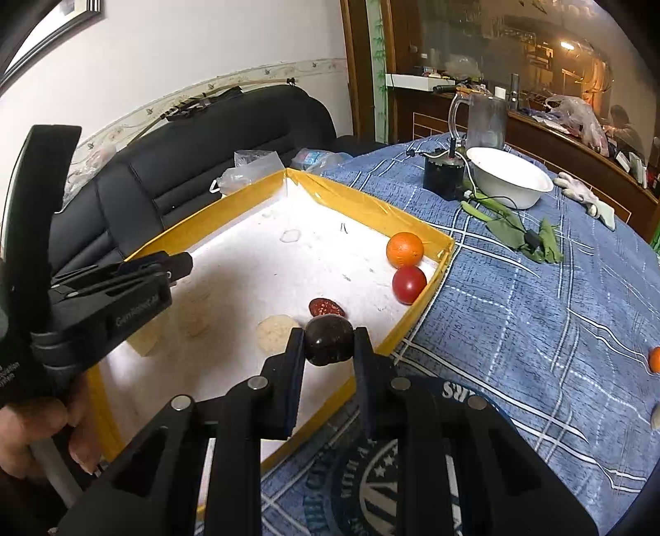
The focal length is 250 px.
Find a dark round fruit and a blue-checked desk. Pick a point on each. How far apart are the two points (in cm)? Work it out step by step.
Dark round fruit: at (329, 340), depth ~ 11.0 cm
Blue-checked desk: at (536, 330), depth ~ 16.6 cm
Difference in the image plane ~ 18.9 cm
Depth difference = 16.6 - 11.0 = 5.6 cm
Total distance = sqrt(difference in the image plane**2 + depth difference**2) = sqrt(18.9**2 + 5.6**2) = 19.7 cm
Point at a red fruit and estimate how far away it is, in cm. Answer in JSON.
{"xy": [408, 284], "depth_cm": 19.4}
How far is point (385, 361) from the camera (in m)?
0.089
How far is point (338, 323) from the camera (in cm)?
11.7
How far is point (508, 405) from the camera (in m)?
0.132
